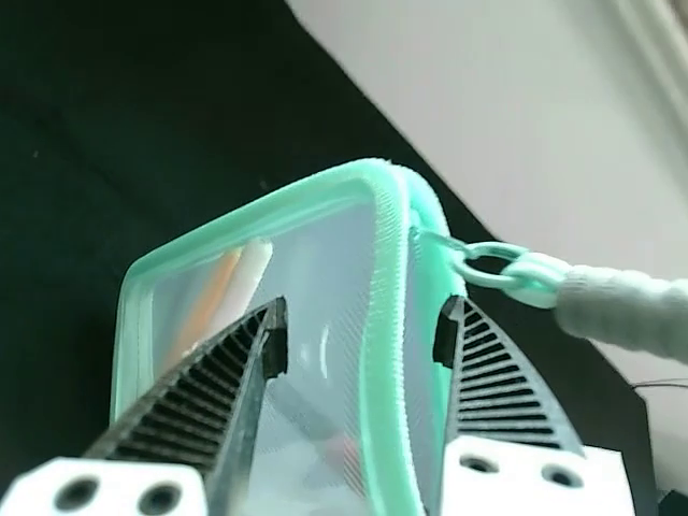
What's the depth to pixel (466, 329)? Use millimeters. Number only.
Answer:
117
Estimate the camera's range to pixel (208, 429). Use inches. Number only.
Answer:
3.6
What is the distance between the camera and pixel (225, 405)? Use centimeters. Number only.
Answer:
9.6
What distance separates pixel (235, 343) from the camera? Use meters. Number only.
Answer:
0.114
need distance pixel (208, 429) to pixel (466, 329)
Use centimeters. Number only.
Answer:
6.2
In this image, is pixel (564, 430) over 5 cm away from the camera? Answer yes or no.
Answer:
yes
